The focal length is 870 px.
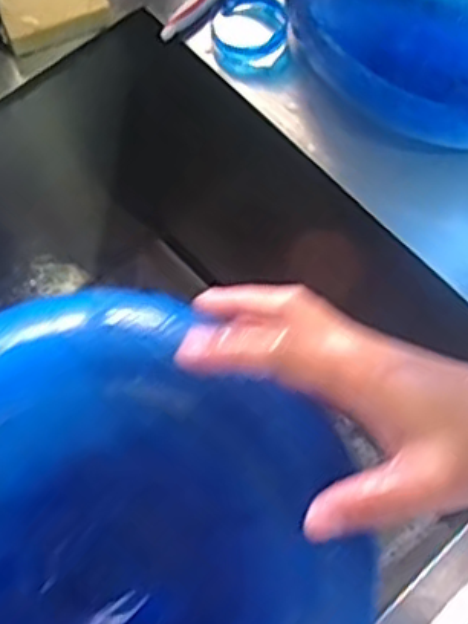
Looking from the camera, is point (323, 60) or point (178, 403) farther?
point (323, 60)

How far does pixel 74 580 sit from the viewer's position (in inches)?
15.03

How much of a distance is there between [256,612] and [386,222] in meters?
0.295

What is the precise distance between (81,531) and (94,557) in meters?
0.013

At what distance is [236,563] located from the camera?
15.27 inches

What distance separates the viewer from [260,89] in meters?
0.632

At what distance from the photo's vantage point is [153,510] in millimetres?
388

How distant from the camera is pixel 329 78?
1.965 ft

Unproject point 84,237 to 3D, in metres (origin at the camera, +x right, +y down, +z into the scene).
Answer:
(-0.169, -0.084, 0.982)

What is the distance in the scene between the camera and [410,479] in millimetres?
360

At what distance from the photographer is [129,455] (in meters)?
0.388

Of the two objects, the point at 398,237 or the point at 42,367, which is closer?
the point at 42,367

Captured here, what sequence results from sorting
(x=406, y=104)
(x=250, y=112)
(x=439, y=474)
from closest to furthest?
(x=439, y=474) → (x=406, y=104) → (x=250, y=112)

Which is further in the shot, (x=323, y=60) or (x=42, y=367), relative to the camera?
(x=323, y=60)

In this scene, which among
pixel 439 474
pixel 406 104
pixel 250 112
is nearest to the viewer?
pixel 439 474

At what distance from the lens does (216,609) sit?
38.6cm

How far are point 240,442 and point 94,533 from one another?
0.076 meters

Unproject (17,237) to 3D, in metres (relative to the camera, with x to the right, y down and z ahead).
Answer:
(-0.243, -0.083, 0.970)

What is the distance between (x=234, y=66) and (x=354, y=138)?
0.106m

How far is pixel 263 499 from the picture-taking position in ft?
1.283

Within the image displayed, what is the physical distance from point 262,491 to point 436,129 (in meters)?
0.303

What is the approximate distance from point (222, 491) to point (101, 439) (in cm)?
5.9

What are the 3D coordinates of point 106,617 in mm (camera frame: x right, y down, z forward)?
(-56, 133, 381)
